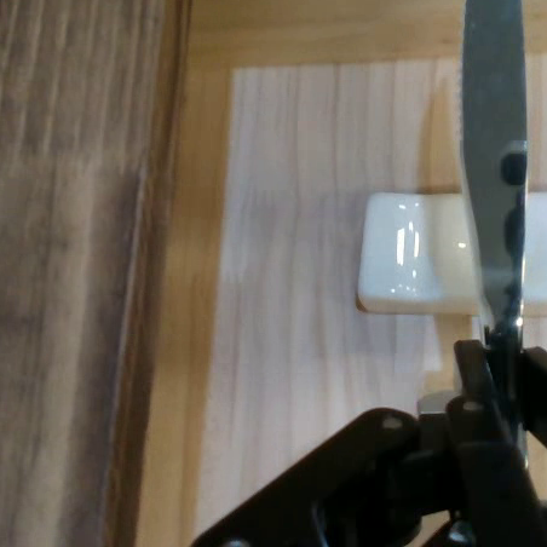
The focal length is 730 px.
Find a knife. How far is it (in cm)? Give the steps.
Position in the image: (494, 130)
Endpoints: (464, 182), (525, 182)
Size in the image = 525 - 464 = 61 px
True size ≈ 1.4 cm
Depth = focal length * true size / size in the image = 730 * 1.4 / 61 = 16.8 cm
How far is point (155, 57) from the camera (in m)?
0.196
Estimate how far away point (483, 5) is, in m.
0.160
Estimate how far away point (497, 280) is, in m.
0.172
